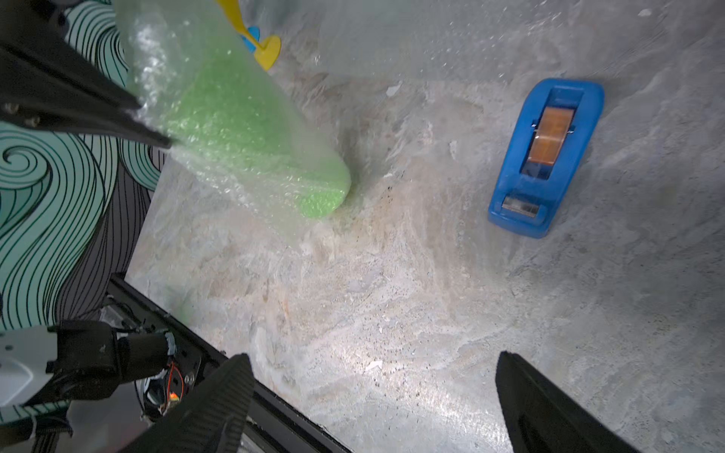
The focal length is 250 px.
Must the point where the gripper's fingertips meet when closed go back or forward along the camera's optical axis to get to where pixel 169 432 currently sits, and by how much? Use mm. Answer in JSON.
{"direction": "back", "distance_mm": 32}

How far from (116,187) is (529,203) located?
2.635 ft

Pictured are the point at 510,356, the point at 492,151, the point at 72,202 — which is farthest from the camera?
the point at 72,202

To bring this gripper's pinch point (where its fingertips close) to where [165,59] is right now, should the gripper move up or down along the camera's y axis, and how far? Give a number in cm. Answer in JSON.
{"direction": "up", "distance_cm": 13.4}

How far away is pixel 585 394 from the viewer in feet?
0.66

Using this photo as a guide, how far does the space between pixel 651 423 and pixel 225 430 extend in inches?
10.95

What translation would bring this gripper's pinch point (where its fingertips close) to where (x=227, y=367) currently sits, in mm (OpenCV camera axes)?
(-49, -5, -8)

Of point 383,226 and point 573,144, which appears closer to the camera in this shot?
point 573,144

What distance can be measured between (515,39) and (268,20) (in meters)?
0.48

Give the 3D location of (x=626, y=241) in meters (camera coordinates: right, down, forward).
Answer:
(0.211, 0.013, 0.208)

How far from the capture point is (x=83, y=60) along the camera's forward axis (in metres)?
0.14

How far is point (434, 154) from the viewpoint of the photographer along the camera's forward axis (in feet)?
0.97

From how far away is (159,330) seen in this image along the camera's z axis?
428mm

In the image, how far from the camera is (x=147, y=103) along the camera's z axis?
0.14 meters

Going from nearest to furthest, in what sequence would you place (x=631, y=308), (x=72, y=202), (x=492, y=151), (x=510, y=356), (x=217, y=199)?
(x=510, y=356) < (x=631, y=308) < (x=492, y=151) < (x=217, y=199) < (x=72, y=202)

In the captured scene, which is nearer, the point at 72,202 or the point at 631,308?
the point at 631,308

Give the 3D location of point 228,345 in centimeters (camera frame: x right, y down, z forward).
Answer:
(-21.0, 16.9, 37.9)

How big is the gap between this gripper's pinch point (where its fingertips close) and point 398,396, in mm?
203

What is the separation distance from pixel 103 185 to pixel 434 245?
725 mm

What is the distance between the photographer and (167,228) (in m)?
0.53

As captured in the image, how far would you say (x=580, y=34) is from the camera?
0.837 ft

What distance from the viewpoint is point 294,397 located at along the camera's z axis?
1.021ft

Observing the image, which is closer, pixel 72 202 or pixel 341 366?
pixel 341 366

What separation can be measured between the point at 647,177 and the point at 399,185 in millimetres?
217

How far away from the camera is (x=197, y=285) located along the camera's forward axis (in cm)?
44.2

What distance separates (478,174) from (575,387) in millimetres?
191

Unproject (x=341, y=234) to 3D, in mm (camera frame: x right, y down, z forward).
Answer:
(-36, 12, 330)
